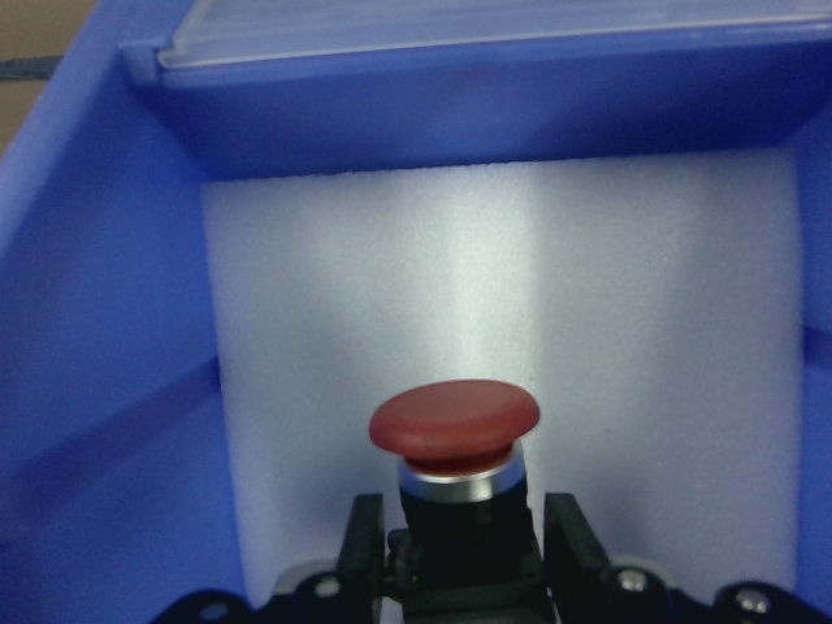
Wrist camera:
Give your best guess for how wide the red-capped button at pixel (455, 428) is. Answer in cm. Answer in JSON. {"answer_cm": 3.9}
